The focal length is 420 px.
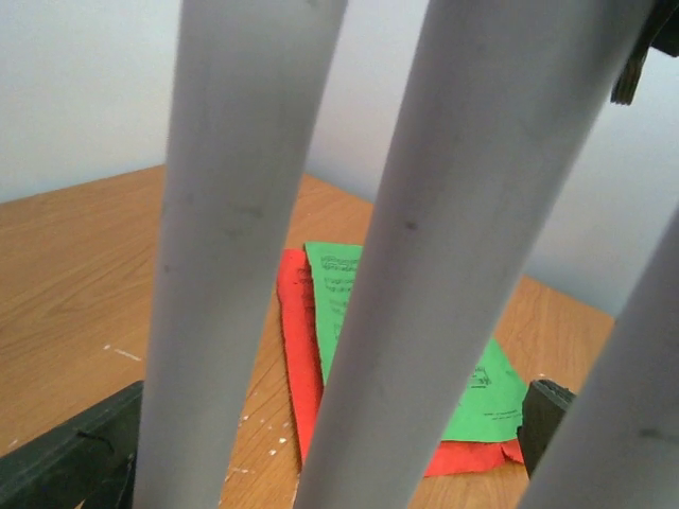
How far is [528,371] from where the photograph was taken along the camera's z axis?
1.502ft

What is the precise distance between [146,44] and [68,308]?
1.223ft

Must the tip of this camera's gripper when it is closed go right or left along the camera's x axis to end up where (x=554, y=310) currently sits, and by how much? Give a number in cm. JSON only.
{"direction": "right", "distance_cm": 30.9}

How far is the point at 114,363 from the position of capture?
1.091 ft

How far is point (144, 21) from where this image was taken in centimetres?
52.7

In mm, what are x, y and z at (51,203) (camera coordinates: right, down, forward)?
(-338, -63, 488)

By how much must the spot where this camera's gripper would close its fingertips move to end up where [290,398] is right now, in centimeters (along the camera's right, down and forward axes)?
(-4.0, 8.5, 25.4)

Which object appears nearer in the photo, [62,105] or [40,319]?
[40,319]

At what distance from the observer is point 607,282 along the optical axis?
0.636 meters

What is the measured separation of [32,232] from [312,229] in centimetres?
33.2

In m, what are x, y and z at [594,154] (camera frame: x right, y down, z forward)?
(0.368, -0.144, 0.585)

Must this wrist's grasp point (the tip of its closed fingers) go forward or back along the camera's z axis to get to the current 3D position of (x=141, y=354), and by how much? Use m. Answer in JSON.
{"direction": "forward", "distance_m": 0.251}

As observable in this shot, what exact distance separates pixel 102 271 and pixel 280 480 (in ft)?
0.896

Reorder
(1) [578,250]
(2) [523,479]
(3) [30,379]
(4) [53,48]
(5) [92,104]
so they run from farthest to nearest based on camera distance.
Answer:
(1) [578,250]
(5) [92,104]
(4) [53,48]
(2) [523,479]
(3) [30,379]

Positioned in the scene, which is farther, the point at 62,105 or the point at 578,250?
the point at 578,250

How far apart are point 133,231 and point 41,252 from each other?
95mm

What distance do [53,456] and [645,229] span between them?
72.1 cm

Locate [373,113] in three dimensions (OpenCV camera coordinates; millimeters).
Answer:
(66, -246, 721)

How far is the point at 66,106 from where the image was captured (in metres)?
0.490

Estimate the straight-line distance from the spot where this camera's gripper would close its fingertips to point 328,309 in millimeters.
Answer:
359

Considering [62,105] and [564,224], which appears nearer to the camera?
[62,105]

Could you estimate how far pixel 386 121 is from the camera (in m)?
0.715

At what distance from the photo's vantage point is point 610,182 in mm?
588

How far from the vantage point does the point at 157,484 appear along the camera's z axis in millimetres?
68

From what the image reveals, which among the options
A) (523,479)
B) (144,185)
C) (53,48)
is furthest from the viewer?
(144,185)

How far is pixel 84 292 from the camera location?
0.387 m

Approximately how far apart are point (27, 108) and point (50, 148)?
53 mm
